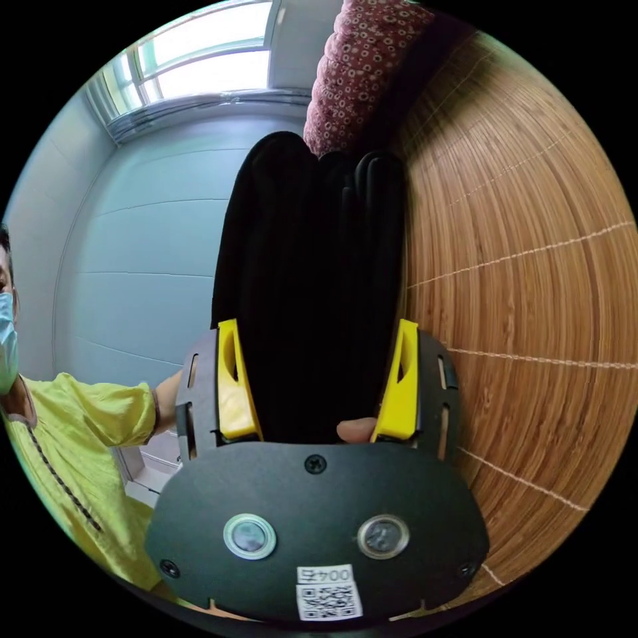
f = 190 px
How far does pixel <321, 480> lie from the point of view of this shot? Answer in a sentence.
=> It's about 41 mm away.
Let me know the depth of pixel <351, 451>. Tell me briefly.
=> 47 mm or so.
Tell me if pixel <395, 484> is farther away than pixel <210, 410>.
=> No.
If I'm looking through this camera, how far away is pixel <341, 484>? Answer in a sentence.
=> It's 39 mm away.
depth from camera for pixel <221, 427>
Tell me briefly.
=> 58 mm from the camera.
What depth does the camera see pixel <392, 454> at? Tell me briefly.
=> Close to 45 mm.
